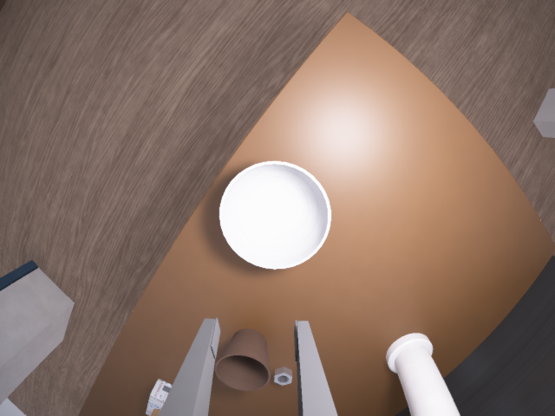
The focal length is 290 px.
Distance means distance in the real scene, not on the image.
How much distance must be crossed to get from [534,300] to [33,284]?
2330mm

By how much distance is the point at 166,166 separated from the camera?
124.5 cm

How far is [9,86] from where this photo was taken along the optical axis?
3.828 ft

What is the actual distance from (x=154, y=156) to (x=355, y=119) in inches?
43.53

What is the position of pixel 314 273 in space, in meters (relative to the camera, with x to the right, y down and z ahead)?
(0.056, 0.099, 0.424)

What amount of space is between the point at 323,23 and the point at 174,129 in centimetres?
81.0

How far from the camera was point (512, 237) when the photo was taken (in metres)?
0.393

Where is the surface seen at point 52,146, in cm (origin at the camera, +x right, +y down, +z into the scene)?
(-127.2, -35.1, 124.8)

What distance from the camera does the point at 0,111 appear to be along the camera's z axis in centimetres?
120.8

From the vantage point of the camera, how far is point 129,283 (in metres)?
1.408

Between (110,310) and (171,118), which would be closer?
(171,118)

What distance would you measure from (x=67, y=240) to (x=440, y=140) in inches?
71.66

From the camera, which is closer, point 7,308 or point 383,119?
point 383,119

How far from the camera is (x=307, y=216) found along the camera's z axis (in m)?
0.392

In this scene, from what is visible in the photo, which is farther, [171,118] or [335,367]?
[171,118]

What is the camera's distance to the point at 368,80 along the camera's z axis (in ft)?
1.164

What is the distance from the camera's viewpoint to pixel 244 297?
1.447ft

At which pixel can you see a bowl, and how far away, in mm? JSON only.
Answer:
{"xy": [275, 215], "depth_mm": 402}

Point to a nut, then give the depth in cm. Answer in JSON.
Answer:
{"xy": [283, 379], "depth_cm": 47.3}

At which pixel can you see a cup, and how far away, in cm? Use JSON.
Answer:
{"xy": [244, 367], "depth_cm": 43.8}
